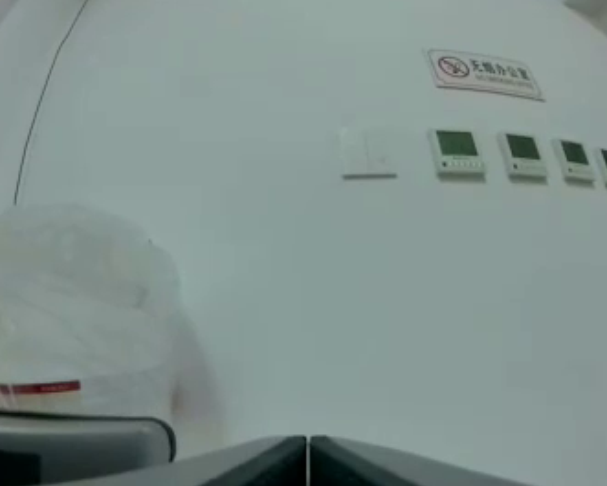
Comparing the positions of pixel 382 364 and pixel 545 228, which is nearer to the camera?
pixel 382 364

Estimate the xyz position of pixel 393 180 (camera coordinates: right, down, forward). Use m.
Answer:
(0.139, -0.100, 0.426)

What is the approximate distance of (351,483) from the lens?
0.062 meters

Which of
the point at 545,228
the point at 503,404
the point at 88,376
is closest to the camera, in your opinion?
the point at 88,376

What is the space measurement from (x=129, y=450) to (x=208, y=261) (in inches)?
14.02

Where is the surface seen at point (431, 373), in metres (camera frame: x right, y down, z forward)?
(0.183, 0.177, 0.337)

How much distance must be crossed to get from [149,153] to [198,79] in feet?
0.611

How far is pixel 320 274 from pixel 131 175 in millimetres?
397

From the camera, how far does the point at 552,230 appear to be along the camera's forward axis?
1.258 ft

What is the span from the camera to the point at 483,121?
0.450 meters

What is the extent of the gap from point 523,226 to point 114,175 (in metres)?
0.732

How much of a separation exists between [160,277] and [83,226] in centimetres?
8.5

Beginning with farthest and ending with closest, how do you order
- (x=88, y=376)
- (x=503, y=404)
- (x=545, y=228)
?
(x=545, y=228) → (x=503, y=404) → (x=88, y=376)

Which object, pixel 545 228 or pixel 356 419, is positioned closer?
pixel 356 419

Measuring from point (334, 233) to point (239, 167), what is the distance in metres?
0.193

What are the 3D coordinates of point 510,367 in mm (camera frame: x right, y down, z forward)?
(314, 173, 327)

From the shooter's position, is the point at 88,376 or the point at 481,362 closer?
the point at 88,376

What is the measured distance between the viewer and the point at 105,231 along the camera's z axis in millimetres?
217

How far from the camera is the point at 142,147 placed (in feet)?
1.614

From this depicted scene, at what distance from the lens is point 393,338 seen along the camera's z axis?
1.171 ft

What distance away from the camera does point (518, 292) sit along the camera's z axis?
0.360 m

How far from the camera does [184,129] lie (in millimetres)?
493

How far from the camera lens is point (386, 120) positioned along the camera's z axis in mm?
461
